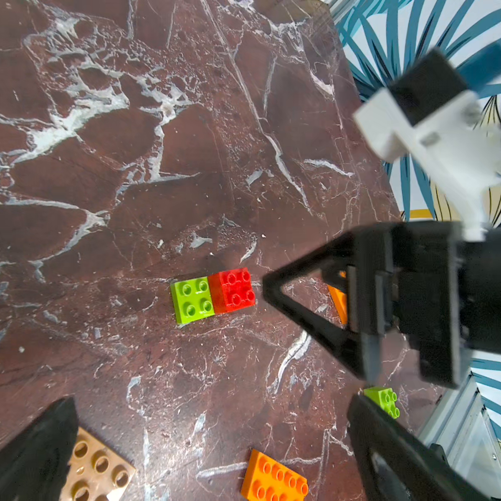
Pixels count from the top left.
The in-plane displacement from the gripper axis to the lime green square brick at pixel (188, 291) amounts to 1.8 cm left and 4.5 cm down.
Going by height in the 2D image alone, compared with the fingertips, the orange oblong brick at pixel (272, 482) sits lower.
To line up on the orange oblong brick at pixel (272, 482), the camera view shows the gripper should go down.
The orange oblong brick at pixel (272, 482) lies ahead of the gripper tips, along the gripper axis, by 6.5 cm.
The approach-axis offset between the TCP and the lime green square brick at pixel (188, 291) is 13.0 cm.
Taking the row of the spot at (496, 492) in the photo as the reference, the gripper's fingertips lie above it.
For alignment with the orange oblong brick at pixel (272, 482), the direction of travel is right.
